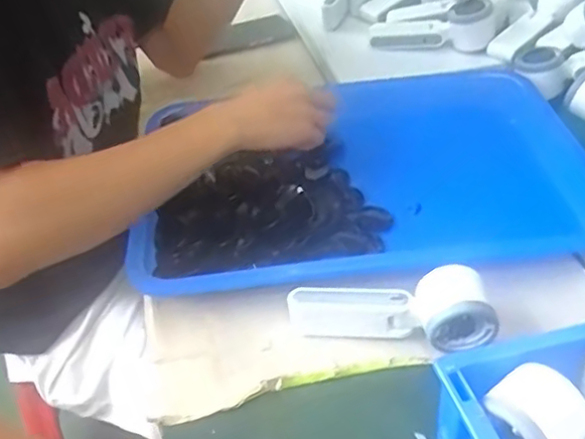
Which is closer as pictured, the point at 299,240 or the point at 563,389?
the point at 563,389

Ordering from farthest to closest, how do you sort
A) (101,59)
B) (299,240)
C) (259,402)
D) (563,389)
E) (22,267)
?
(101,59) → (299,240) → (22,267) → (259,402) → (563,389)

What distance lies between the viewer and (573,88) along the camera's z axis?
75.6 centimetres

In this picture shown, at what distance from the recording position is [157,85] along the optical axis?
91.7 centimetres

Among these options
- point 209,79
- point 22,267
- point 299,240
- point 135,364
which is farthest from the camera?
point 209,79

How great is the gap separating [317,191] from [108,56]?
0.310m

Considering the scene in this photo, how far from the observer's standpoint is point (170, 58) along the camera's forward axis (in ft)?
2.903

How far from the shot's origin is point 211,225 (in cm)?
63.4

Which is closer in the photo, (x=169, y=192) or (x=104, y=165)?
(x=104, y=165)

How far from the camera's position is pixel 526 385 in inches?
16.64

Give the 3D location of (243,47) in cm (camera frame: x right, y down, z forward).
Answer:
(-7.4, -25.9, 95.1)

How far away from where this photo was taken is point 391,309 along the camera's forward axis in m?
0.518

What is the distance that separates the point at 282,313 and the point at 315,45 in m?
0.520

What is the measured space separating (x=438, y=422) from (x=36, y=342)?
22.42 inches

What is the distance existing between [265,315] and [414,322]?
5.08 inches

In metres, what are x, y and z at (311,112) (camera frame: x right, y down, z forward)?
(0.019, -0.108, 0.639)

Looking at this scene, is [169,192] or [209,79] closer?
[169,192]

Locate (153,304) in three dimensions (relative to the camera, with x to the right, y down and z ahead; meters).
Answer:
(-0.129, 0.079, 0.584)

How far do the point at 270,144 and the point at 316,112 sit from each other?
66 millimetres

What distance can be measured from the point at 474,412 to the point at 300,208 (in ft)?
0.947

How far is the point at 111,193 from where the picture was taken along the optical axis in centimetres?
53.9

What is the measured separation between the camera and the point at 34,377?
0.826 meters

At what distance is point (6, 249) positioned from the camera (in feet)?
1.781
